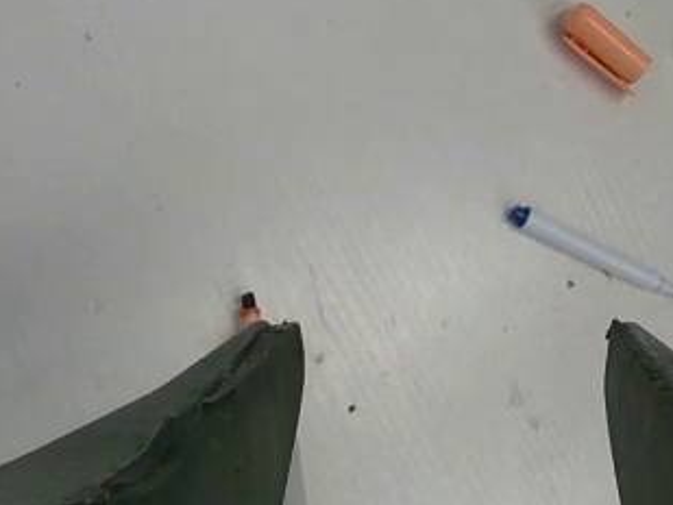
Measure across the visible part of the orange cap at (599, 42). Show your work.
True size ≈ 4.1 cm
Edges: (566, 14), (639, 76)
Size in the image = √((639 − 566)² + (76 − 14)²) = 96 px
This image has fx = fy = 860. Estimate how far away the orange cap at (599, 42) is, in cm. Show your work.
Depth = focal length × true size ÷ size in the image = 860 × 4.1 ÷ 96 = 36.7 cm
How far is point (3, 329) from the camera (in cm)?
28.6
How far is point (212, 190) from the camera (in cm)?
31.5
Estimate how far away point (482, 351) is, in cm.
34.3
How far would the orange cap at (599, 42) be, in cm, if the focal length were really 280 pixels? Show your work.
Depth = focal length × true size ÷ size in the image = 280 × 4.1 ÷ 96 = 12.0 cm
